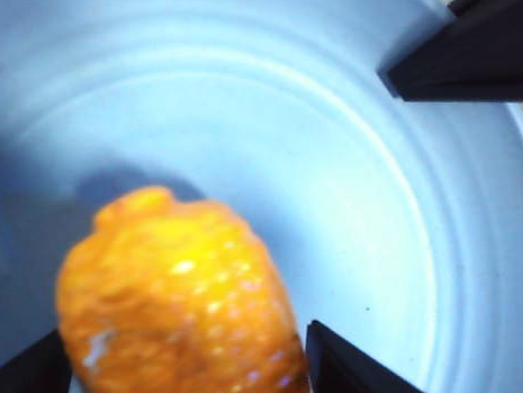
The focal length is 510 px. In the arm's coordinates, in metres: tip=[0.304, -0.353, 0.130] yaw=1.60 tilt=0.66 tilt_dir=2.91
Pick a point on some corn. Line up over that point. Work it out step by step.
Corn: pixel (183, 338)
Where the gripper would land: (195, 337)
Gap right in the picture ≈ -0.007 m
Gap up in the picture ≈ -0.001 m
Picture right, in the arm's axes = (cos(yaw), sin(yaw)) = (cos(1.60), sin(1.60)) = (-0.029, 1.000)
Picture up, in the arm's axes = (-sin(yaw), cos(yaw)) = (-1.000, -0.029)
Move = gap right × picture right + gap up × picture up = -0.007 × (-0.029, 1.000) + (-0.001) × (-1.000, -0.029) = (0.001, -0.007) m
Goal = tip + move = (0.304, -0.353) + (0.001, -0.007) = (0.305, -0.360) m
Length of the move = √(0.001² + (-0.007)²) = 0.007 m
Already lined up (within 0.02 m)? 0.007 < 0.02, so yes
